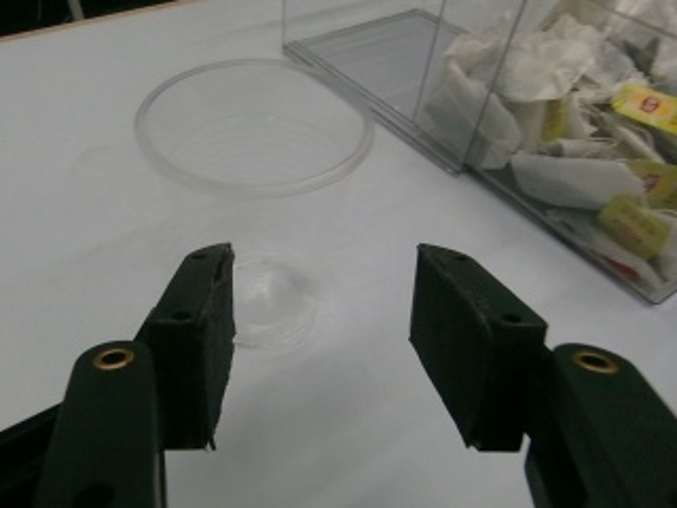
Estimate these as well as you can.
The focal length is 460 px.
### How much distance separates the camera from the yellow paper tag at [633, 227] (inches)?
Somewhere near 7.8 in.

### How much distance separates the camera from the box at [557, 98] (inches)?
Somewhere near 8.4 in.

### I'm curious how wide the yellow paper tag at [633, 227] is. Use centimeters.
I'd estimate 1.8 cm.

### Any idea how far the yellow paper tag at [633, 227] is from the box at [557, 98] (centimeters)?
Estimated: 6.8 cm.

